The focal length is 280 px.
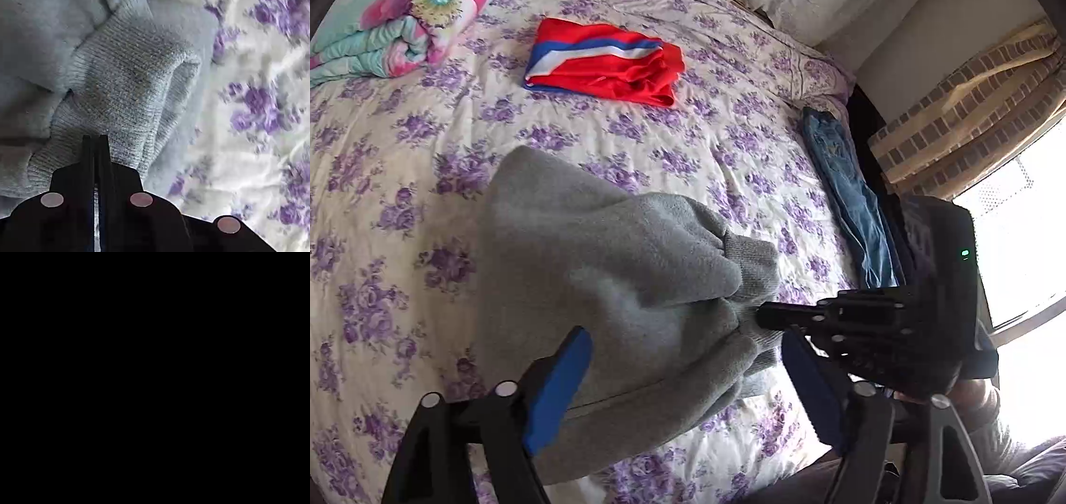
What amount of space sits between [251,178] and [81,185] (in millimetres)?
144

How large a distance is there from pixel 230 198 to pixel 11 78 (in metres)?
0.164

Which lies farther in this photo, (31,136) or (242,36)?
(242,36)

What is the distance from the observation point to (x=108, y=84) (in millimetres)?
123

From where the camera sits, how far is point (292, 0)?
208 millimetres

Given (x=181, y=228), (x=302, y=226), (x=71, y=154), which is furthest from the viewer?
(x=302, y=226)

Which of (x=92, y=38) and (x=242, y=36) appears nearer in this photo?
(x=92, y=38)

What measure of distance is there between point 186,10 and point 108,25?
76 mm

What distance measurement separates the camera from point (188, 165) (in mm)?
198

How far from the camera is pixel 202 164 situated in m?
0.197

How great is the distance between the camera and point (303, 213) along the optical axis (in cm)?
19.2

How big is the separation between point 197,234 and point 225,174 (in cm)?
12.2

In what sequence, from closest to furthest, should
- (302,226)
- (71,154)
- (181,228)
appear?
(181,228)
(71,154)
(302,226)

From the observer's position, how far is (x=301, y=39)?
0.205 metres

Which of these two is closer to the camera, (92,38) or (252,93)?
(92,38)

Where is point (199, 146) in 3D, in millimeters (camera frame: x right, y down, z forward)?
(32, 15, 199)

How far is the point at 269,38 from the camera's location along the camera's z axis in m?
0.205

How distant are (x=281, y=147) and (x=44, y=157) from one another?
0.164 meters

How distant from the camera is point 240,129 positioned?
0.200 metres

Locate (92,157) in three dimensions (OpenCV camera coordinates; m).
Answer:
(-0.023, 0.012, 0.104)

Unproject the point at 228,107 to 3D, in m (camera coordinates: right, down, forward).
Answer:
(0.054, -0.012, 0.201)

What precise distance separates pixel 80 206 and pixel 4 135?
0.271ft

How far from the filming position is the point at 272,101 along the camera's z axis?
201 millimetres
